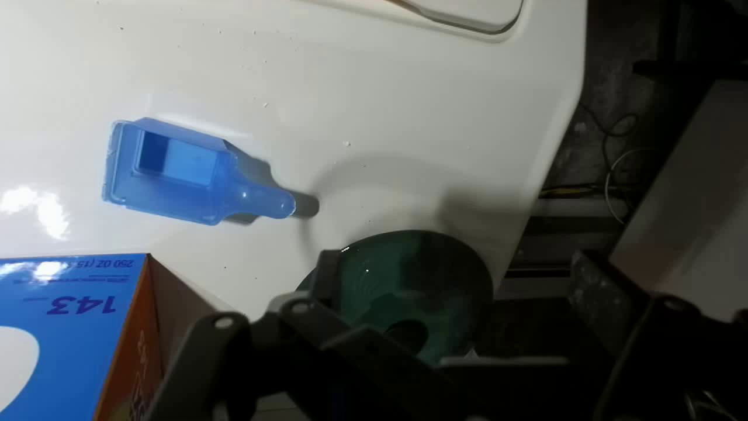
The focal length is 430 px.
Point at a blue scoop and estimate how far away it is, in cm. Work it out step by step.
Pixel: (198, 195)
Edges: (191, 221), (213, 136)
Span in the image = √((213 - 191)² + (221 - 136)²) = 88 px
Real span ≈ 6.7 cm
Distance = focal length · real span / span in the image = 430 · 6.7 / 88 = 32.7 cm
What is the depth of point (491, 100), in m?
0.368
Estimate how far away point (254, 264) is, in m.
0.399
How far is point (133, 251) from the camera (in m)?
0.367
